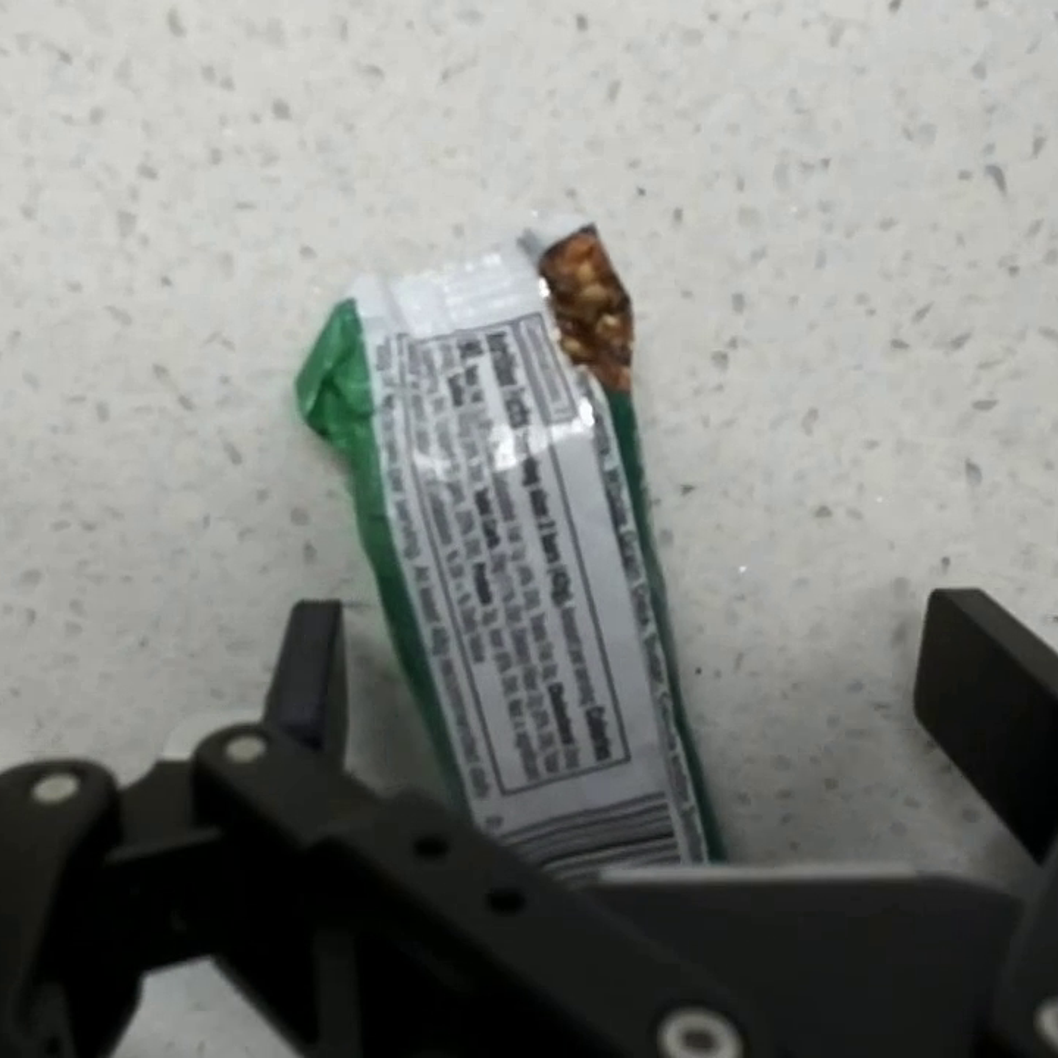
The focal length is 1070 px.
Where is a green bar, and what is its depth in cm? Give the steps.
Location: (525, 588)
Endpoints: (377, 583), (650, 537)
Size in the image = √((650 - 377)² + (583 - 537)²) = 277 px
Real size ≈ 3.8 cm
Depth = focal length × real size / size in the image = 1070 × 3.8 / 277 = 14.7 cm
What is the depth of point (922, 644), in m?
0.161
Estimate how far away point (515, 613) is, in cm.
14.7
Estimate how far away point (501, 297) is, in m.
0.155
